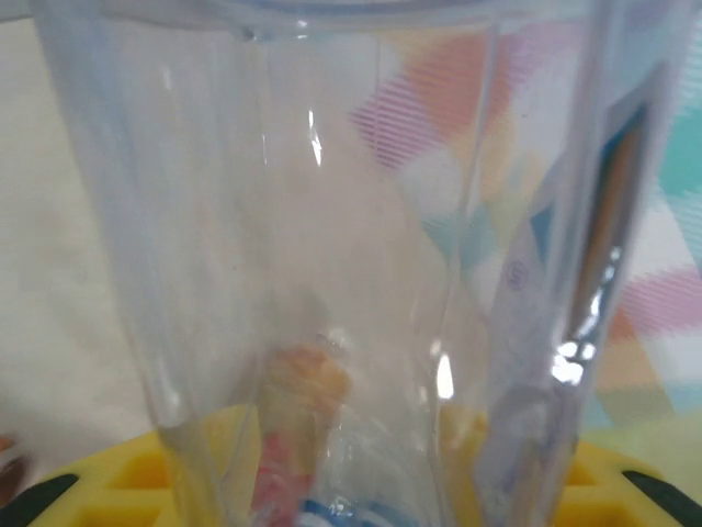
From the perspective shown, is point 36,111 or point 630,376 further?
point 630,376

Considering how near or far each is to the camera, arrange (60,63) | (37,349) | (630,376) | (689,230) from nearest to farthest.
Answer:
(37,349)
(60,63)
(689,230)
(630,376)

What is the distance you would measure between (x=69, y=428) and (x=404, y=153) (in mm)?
284

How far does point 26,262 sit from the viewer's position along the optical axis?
251mm

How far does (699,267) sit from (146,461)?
58.5 cm

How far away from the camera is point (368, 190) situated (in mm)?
332

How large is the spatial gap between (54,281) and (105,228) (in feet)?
0.198

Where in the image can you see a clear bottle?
(329, 220)

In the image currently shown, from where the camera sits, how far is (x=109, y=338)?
271 millimetres

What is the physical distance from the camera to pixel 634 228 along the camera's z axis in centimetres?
47.1

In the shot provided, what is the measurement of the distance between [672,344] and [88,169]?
0.661m

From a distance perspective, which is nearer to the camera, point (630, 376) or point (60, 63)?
point (60, 63)

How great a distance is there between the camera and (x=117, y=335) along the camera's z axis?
275 mm

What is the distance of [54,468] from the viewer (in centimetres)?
23.4

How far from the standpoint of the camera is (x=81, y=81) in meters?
0.306

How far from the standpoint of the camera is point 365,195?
13.10 inches

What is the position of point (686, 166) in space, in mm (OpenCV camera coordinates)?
(339, -98, 423)

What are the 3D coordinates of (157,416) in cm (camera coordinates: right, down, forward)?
(-12.8, 10.3, 29.2)
